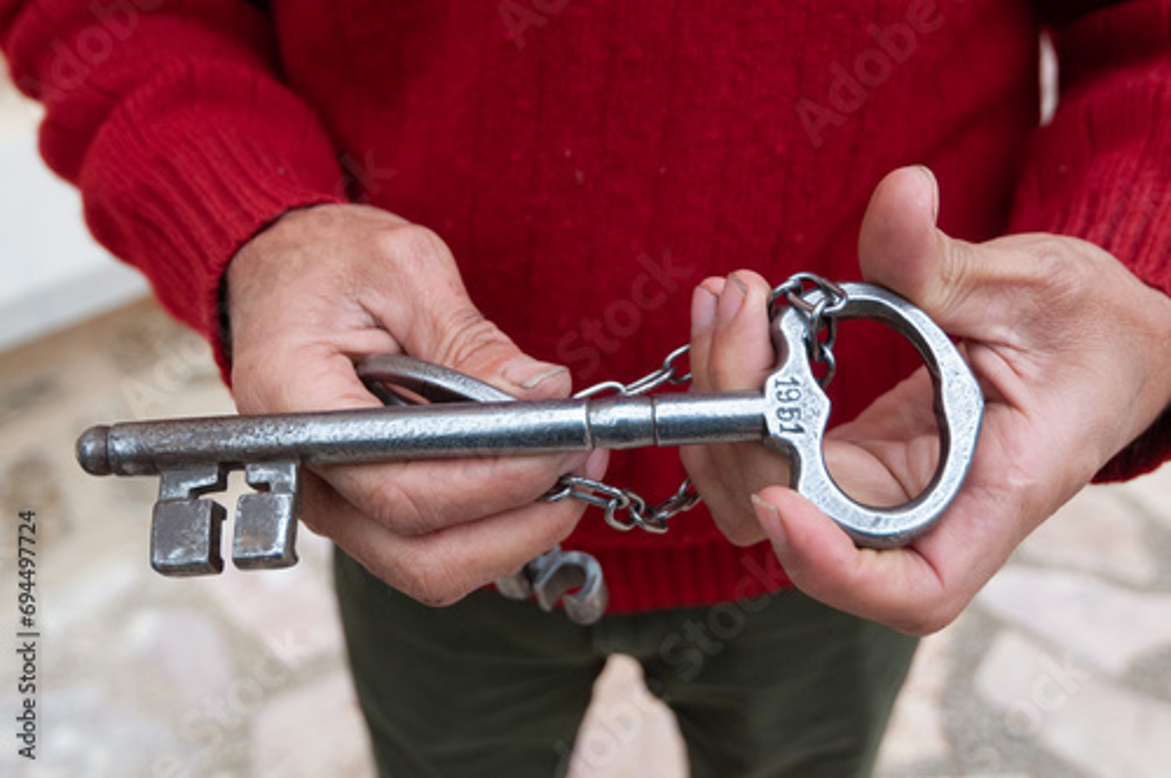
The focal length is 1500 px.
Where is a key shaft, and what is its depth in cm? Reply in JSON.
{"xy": [425, 434], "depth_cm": 41.1}
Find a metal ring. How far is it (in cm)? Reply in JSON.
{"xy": [816, 418], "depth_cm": 41.6}
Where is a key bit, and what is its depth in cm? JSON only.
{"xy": [188, 523], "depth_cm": 42.0}
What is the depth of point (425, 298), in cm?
45.1
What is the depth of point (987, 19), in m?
0.489
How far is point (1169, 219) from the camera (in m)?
0.458
